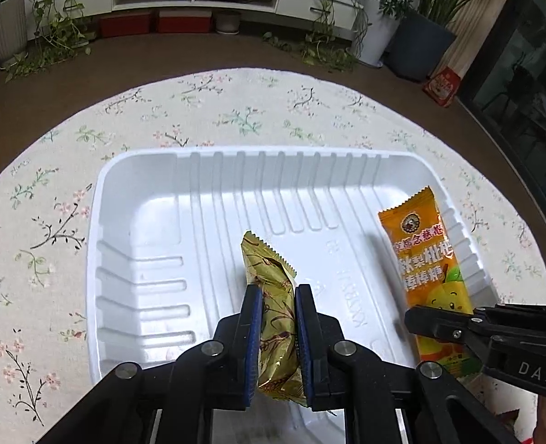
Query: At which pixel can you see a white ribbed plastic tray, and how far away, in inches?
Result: column 196, row 223, 7.4 inches
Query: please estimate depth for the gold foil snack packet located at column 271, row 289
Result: ~4.9 inches
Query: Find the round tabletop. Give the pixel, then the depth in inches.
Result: column 35, row 214, 6.3 inches
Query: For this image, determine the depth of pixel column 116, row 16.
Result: ~49.3 inches
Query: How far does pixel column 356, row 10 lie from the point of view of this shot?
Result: ~61.4 inches
